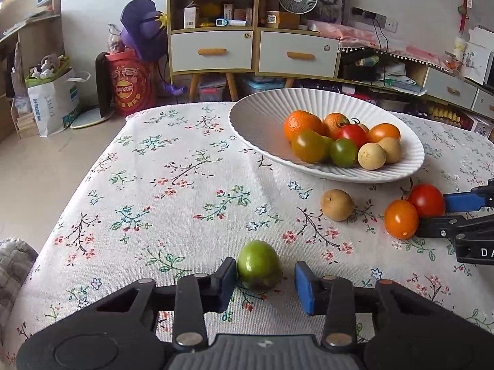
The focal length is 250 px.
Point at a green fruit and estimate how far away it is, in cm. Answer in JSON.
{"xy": [259, 263], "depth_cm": 14.3}
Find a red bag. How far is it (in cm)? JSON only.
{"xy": [131, 89], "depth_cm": 100.8}
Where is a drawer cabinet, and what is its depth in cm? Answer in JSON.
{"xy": [252, 48], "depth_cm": 93.9}
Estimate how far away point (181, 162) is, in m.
0.249
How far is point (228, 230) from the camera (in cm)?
18.7
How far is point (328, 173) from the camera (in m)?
0.173
